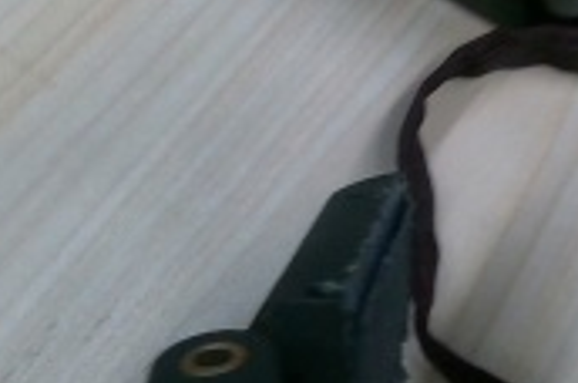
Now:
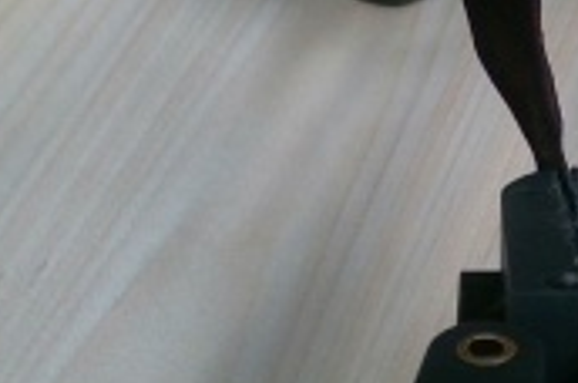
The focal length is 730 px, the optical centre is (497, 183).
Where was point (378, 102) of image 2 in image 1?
[529, 164]
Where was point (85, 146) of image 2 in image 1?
[177, 176]
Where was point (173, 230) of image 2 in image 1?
[267, 292]
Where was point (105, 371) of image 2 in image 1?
out of view
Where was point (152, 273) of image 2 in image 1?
hidden
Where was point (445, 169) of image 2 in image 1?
out of view
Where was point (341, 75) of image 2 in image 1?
[488, 127]
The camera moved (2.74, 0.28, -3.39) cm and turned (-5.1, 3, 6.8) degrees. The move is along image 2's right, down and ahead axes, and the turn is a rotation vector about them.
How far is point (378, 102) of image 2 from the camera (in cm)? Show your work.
In image 1: (529, 164)
Lens distortion: small
Without the rotation = (529, 164) rotated by (5.1, -3, -6.8) degrees = (485, 97)
Shift in x = 485 - 378 = 107 px
Pixels from centre = 485 - 497 = -12 px
Depth = (focal length * move right - pixels from centre * move ahead) / shift = (730 * 2.74 - (-12) * (-3.39)) / 107 = (2000.2 - 40.68) / 107 = 1959.52 / 107 = 18.3 cm
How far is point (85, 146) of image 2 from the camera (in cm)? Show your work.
In image 1: (177, 176)
Lens distortion: small
Without the rotation = (177, 176) rotated by (5.1, -3, -6.8) degrees = (127, 151)
Shift in x = 127 - 85 = 42 px
Pixels from centre = 127 - 497 = -370 px
Depth = (focal length * move right - pixels from centre * move ahead) / shift = (730 * 2.74 - (-370) * (-3.39)) / 42 = (2000.2 - 1254.3) / 42 = 745.9 / 42 = 17.8 cm
